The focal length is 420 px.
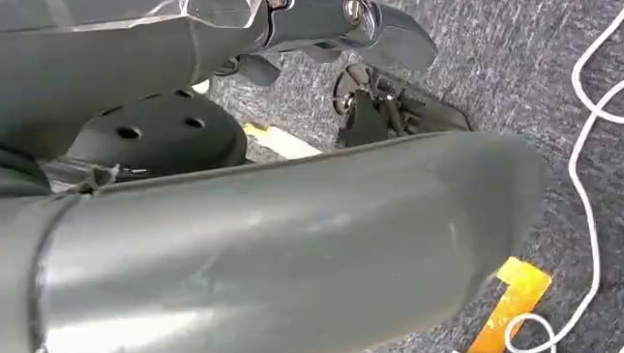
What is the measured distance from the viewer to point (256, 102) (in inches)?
31.99

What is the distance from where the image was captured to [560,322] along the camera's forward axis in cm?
61.1

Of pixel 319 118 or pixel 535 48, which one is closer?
pixel 535 48

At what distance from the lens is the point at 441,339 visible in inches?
28.66

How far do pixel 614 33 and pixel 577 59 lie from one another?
4.8 cm

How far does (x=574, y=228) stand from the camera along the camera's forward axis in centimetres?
57.4

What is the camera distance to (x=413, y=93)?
639 mm

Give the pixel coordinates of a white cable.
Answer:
(610,115)

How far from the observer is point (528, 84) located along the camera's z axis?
56.2 cm

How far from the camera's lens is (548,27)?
534 millimetres

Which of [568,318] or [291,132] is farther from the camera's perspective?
[291,132]

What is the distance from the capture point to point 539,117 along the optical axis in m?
0.564

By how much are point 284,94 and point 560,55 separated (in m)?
0.446

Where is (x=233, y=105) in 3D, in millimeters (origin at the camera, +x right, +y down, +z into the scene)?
(-157, -143, 846)

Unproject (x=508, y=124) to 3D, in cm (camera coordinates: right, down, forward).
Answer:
(28.0, -7.5, 58.8)

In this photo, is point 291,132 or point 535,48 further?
point 291,132

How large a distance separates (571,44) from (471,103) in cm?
14.5

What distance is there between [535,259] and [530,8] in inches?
14.00
